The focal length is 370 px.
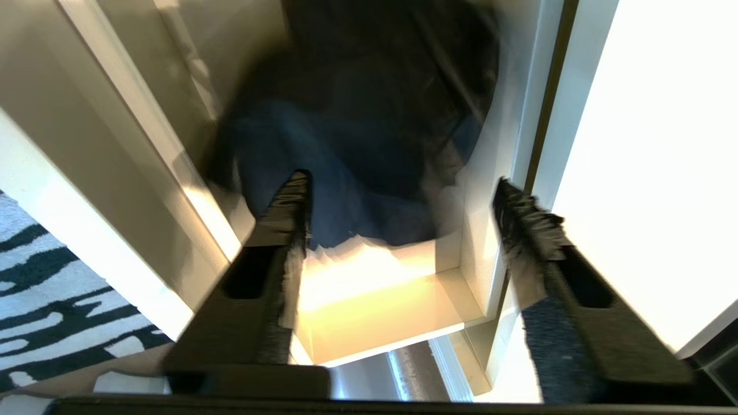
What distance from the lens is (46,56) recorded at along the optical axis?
11.3 centimetres

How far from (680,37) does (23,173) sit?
0.731ft

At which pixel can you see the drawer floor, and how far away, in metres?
(369, 300), 0.399 metres

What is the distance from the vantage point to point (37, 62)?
0.109m

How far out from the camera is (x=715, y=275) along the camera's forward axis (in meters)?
0.314

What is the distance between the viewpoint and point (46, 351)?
76.1cm

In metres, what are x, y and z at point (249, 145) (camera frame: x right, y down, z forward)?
(-0.062, -0.032, 0.188)

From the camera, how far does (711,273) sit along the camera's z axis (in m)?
0.308

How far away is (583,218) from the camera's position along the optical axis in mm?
200

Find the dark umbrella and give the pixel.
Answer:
[358, 139]

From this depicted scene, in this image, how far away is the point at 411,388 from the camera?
0.700 metres

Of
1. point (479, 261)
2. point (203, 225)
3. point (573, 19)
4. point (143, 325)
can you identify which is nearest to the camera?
point (573, 19)

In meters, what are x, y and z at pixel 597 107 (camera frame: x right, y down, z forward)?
(0.089, -0.040, 0.145)

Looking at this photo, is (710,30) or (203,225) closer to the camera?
(710,30)

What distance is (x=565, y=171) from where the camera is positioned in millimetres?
165

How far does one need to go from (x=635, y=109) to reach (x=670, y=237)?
0.462 feet

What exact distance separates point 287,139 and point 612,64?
0.141m

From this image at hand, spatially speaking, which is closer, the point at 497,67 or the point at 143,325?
the point at 497,67

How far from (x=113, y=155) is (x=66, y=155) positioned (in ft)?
0.076
